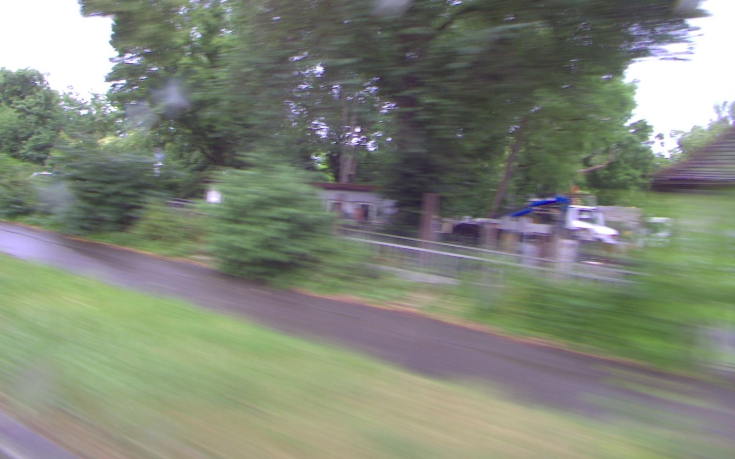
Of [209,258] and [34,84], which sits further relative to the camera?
[34,84]

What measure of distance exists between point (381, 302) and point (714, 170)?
9457mm

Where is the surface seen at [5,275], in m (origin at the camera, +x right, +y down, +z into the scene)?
(-4.25, 0.53, 5.62)

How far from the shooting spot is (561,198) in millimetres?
26313

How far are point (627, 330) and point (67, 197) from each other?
33.4 feet

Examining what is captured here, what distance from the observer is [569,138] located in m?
26.7

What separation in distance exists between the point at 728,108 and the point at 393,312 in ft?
17.0

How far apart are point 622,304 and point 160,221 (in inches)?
313

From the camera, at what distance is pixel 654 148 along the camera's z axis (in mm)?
66867

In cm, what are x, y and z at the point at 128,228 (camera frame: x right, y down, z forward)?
(-530, -3, 1079)

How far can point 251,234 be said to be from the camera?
805cm

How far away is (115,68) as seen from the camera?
2394 centimetres

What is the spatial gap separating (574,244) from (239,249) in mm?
13108

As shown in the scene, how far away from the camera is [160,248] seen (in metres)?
9.54

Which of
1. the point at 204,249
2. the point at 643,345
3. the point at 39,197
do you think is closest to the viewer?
the point at 643,345

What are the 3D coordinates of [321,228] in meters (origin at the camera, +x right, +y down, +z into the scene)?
(-0.76, -0.01, 8.25)

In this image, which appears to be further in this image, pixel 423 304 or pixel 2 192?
pixel 2 192

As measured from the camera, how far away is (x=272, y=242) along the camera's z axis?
8093mm

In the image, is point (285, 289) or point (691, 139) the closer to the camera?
point (285, 289)

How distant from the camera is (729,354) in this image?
230 cm

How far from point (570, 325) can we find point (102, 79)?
2285 centimetres

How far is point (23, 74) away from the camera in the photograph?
40139 millimetres

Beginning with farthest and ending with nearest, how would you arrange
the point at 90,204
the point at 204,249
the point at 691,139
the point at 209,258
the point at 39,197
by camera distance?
1. the point at 691,139
2. the point at 39,197
3. the point at 90,204
4. the point at 209,258
5. the point at 204,249
